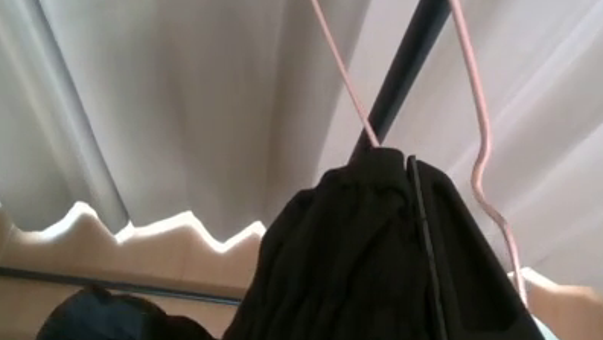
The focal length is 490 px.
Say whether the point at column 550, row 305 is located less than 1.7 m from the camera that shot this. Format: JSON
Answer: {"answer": true}
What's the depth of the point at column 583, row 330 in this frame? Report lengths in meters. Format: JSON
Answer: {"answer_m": 1.32}
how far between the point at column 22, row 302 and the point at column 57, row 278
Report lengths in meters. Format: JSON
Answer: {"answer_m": 0.09}
